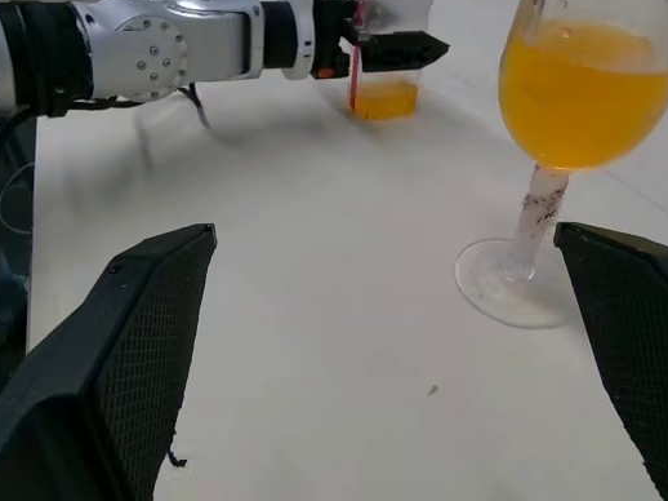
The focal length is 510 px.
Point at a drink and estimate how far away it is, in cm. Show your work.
Pixel: (383, 97)
Opposite edges: (350, 100), (415, 100)
Apparent size = 415 − 350 = 65 px
Physical size ≈ 5.6 cm
Depth = focal length × physical size ÷ apparent size = 510 × 5.6 ÷ 65 = 43.9 cm
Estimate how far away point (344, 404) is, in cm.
22.5
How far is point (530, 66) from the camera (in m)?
0.199
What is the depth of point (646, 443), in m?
0.075
